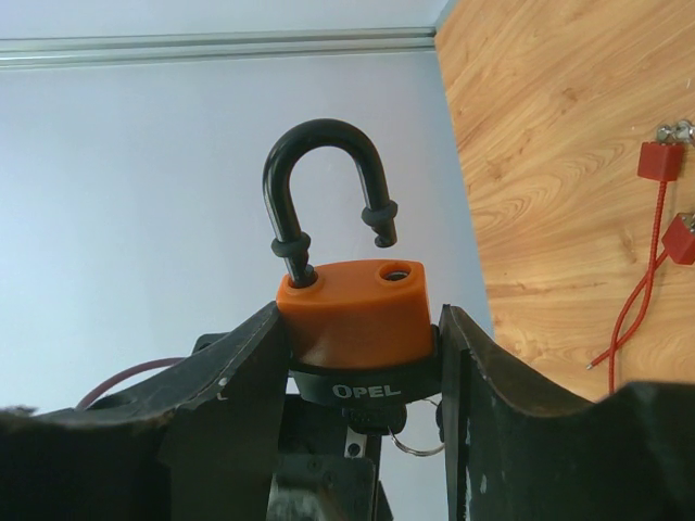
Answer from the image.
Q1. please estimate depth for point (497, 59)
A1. about 62.1 cm

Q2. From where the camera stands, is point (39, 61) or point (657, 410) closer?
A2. point (657, 410)

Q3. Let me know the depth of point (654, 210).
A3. about 41.4 cm

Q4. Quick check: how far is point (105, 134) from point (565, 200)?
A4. about 67.2 cm

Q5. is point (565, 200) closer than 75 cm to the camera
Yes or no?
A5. yes

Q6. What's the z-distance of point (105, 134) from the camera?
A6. about 73.7 cm

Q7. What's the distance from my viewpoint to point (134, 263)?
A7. about 72.4 cm

